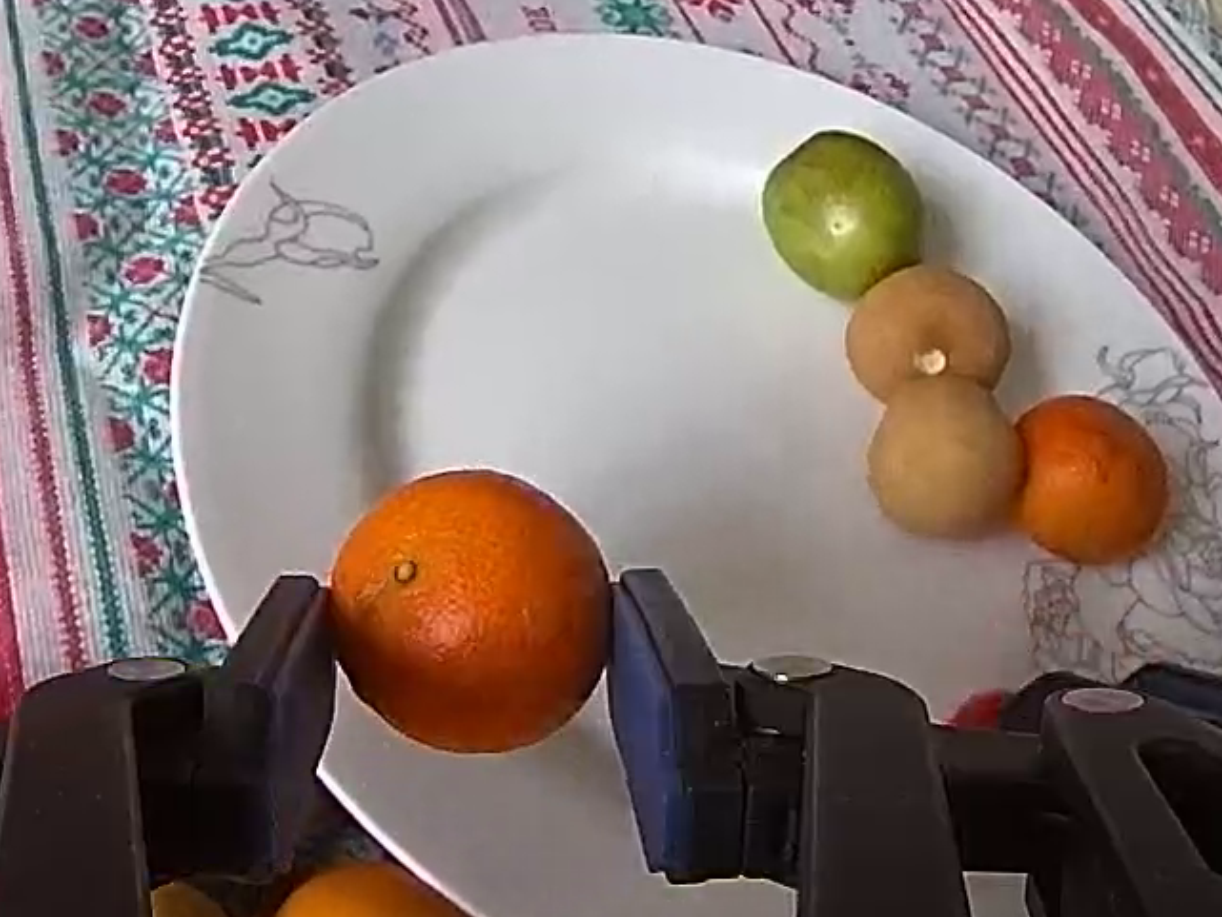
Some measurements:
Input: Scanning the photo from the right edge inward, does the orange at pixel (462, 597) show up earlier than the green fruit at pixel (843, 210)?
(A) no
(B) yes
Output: A
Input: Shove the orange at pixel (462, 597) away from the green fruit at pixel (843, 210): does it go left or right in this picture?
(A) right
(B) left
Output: B
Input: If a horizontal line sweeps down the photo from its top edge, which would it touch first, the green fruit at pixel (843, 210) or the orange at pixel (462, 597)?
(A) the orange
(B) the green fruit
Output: B
